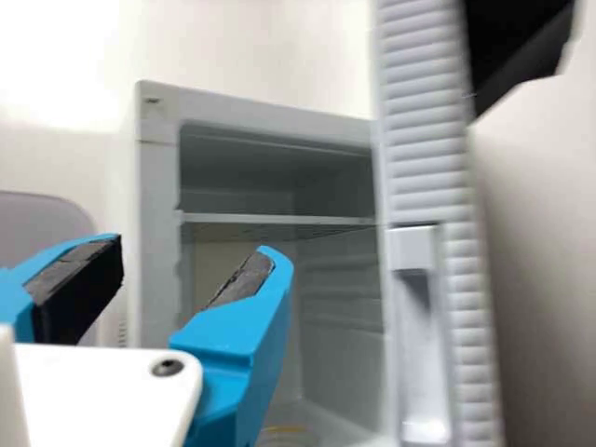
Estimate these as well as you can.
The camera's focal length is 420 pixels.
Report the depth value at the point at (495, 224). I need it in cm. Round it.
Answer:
Depth: 39 cm.
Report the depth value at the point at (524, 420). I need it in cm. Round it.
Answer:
Depth: 37 cm.
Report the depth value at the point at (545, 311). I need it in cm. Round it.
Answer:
Depth: 39 cm.
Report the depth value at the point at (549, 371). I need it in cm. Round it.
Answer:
Depth: 38 cm.
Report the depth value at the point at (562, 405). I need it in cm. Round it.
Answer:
Depth: 38 cm.
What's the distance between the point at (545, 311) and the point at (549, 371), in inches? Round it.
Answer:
~2 in
